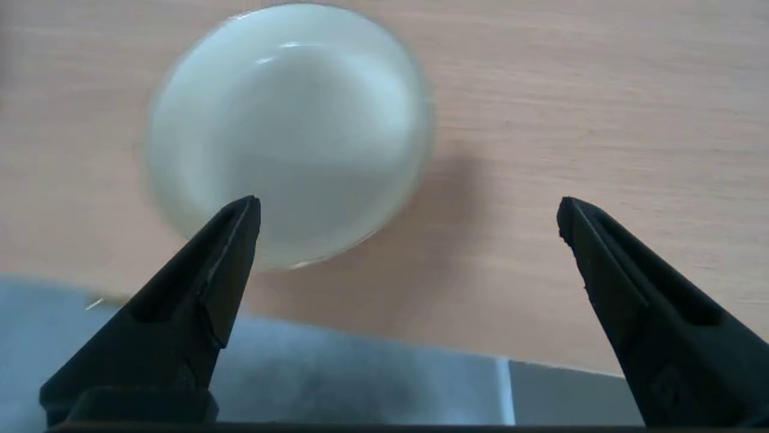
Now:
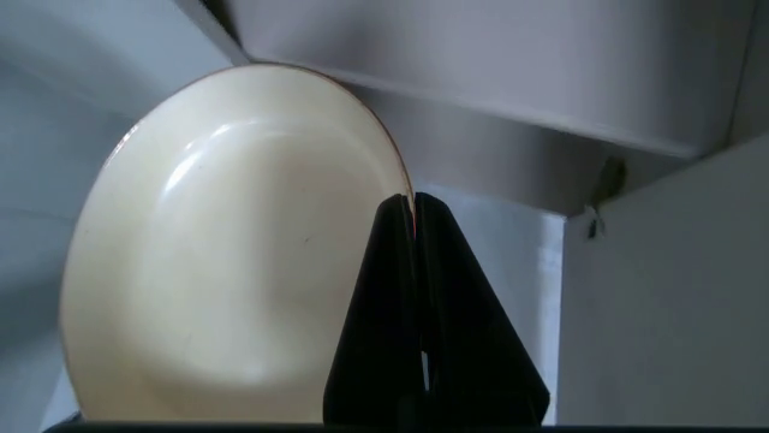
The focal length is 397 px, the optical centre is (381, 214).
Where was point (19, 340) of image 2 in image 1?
out of view
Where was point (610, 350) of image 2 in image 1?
out of view
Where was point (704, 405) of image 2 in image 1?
out of view
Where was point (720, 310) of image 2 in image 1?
out of view
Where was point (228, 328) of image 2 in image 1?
out of view
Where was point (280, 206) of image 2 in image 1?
out of view
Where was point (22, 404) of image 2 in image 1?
out of view
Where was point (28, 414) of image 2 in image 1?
out of view
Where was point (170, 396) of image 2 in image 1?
out of view
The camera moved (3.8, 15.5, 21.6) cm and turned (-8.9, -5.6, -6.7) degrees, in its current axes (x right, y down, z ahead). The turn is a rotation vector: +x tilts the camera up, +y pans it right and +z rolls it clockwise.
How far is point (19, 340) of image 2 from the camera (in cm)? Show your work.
Same point in image 1: out of view, so can't triangulate
Depth ≈ 68.2 cm
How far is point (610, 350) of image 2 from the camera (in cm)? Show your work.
Same point in image 1: out of view, so can't triangulate
Depth ≈ 33.1 cm
